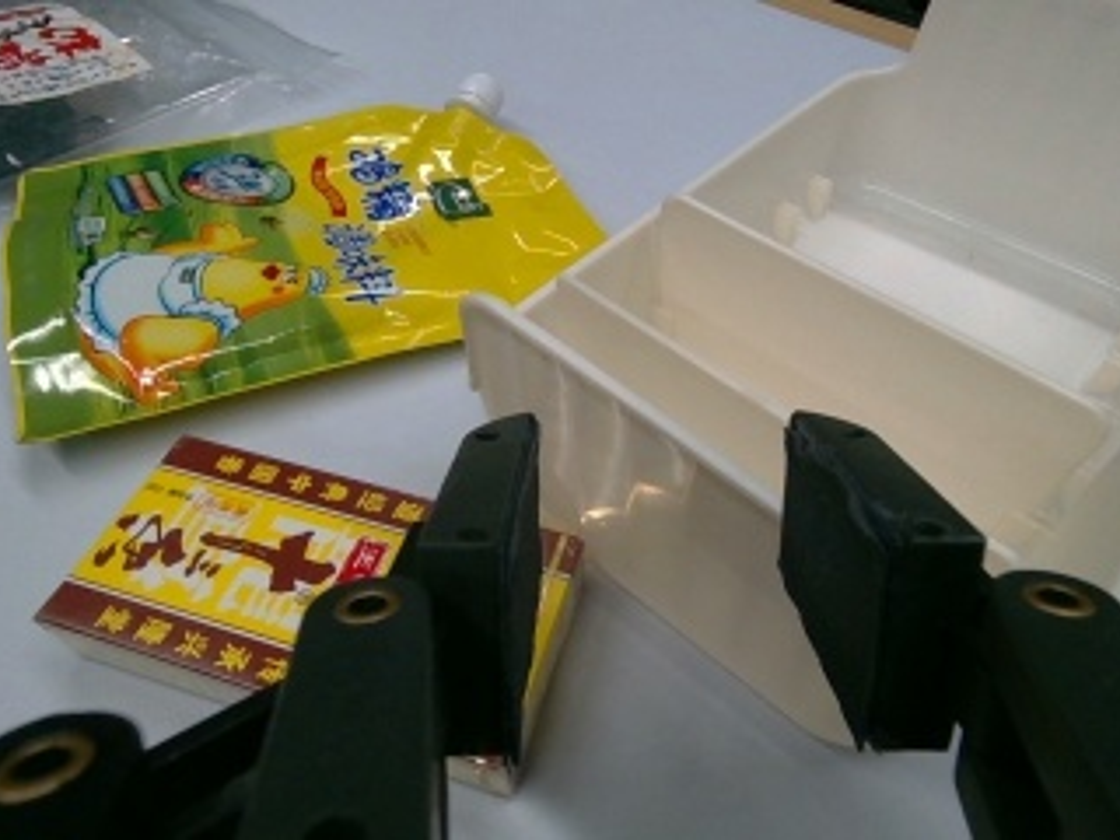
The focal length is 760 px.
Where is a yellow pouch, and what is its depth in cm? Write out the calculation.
Pixel: (278, 246)
Opposite edges: (9, 313), (570, 188)
Size in the image = sqrt((570 - 9)^2 + (313 - 188)^2) = 575 px
Physical size: about 20.3 cm
Depth = focal length * physical size / size in the image = 760 * 20.3 / 575 = 26.8 cm
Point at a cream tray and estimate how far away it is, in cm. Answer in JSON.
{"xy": [939, 330], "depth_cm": 18.7}
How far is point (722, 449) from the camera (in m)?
0.190
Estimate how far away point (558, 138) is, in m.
0.354
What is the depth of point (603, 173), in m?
0.337
